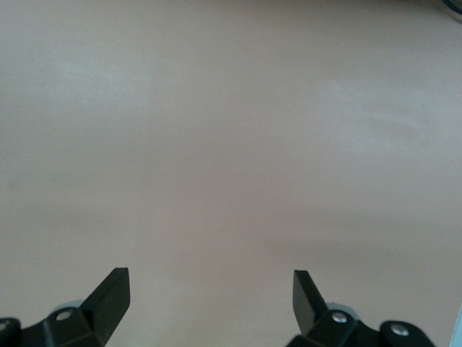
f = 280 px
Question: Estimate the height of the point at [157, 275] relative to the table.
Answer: Approximately 0.0 cm

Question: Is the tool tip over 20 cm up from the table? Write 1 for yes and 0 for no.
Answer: 1

